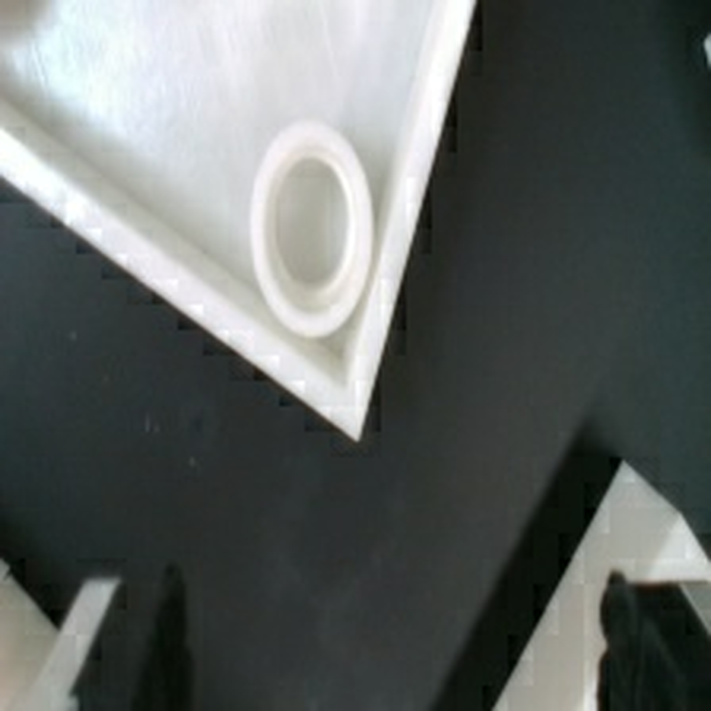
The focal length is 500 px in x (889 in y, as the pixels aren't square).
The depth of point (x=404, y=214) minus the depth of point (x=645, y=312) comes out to -4.3 centimetres.
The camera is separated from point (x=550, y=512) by 18.0 centimetres.
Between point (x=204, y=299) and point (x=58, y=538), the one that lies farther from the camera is point (x=58, y=538).
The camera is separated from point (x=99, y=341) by 16.0 centimetres.
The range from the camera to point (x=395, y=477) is 17.4 centimetres.
